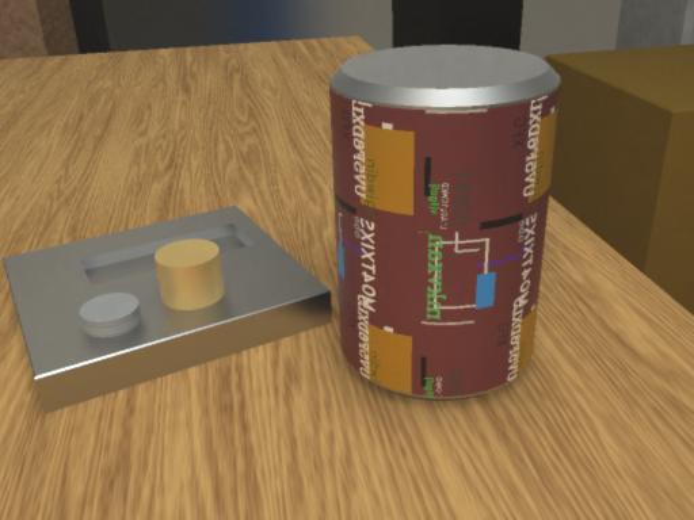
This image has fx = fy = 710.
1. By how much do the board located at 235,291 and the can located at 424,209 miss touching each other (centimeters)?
0.9 centimeters
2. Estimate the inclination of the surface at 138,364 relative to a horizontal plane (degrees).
90 degrees
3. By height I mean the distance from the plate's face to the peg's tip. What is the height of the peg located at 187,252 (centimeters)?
1.9 centimeters
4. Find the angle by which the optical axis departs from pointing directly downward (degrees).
63 degrees
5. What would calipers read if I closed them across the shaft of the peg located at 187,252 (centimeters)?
2.5 centimeters
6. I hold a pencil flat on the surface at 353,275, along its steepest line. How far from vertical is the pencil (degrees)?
0 degrees
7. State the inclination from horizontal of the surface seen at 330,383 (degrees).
0 degrees
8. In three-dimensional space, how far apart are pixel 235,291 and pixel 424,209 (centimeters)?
10.9 centimeters
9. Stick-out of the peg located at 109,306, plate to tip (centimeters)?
0.7 centimeters
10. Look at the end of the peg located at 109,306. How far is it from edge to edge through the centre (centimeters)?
2.2 centimeters
